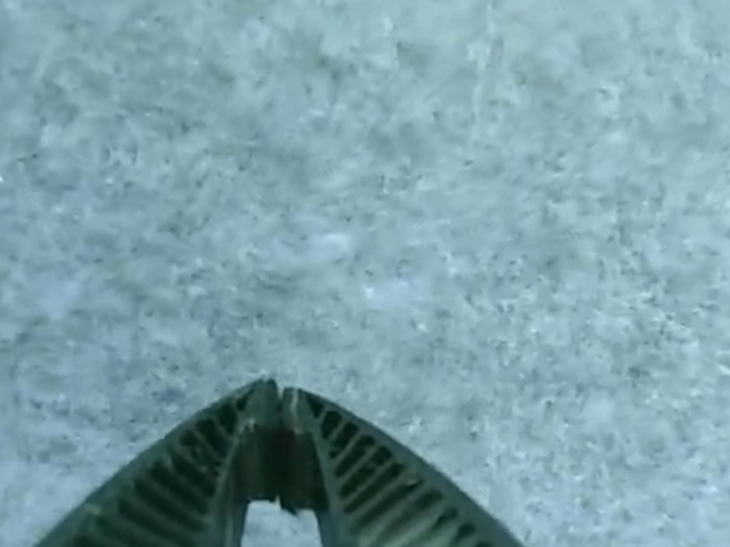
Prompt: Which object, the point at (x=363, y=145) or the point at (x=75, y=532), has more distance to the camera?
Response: point at (x=363, y=145)

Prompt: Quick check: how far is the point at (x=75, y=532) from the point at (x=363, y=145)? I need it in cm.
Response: 9

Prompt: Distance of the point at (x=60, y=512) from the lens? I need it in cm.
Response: 13

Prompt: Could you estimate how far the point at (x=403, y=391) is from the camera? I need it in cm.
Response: 15

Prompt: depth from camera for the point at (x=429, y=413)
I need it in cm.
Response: 15

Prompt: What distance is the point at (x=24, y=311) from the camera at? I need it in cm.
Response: 13

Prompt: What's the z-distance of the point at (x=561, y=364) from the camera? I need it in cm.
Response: 15

